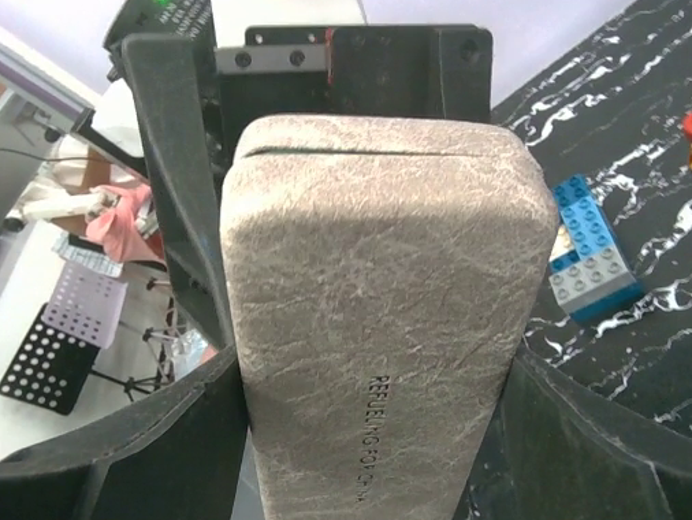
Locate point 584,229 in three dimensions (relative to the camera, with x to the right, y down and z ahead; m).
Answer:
(0.216, -0.028, 0.472)

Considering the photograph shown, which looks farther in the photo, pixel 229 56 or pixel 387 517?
pixel 229 56

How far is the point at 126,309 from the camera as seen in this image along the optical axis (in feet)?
8.35

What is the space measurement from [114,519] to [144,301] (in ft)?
8.98

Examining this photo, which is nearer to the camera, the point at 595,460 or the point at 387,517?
the point at 595,460

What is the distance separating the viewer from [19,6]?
2.164 ft

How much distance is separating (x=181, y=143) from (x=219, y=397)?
98 mm

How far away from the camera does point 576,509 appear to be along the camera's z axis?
0.08 meters

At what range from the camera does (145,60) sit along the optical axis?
0.580 ft

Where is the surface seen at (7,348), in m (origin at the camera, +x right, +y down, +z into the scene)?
(-1.298, 0.340, 2.122)

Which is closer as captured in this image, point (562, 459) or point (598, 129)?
point (562, 459)

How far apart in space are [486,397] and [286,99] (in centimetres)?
13.7

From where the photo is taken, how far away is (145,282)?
265.5 cm

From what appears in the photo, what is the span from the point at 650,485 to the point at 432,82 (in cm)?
17.3

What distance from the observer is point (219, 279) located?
6.55 inches

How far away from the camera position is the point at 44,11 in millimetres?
665

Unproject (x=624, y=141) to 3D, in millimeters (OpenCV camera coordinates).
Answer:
(287, -122, 538)

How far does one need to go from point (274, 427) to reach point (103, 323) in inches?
95.65

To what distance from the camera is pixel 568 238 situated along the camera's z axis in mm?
500

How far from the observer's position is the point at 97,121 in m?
0.49

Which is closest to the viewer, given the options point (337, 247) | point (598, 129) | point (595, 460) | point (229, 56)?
point (595, 460)

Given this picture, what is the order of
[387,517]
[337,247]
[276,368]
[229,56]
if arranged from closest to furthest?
[337,247], [276,368], [387,517], [229,56]

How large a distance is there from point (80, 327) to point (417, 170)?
2421mm
